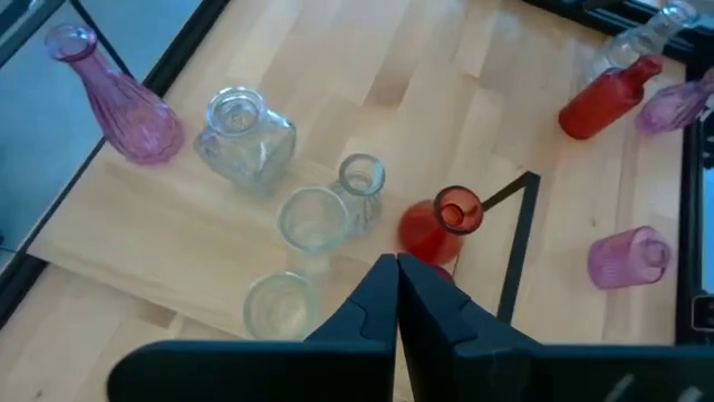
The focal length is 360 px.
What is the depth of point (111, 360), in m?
0.360
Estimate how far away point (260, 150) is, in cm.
30.0
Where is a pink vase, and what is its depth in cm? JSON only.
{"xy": [140, 123], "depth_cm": 34.3}
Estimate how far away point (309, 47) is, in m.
0.513
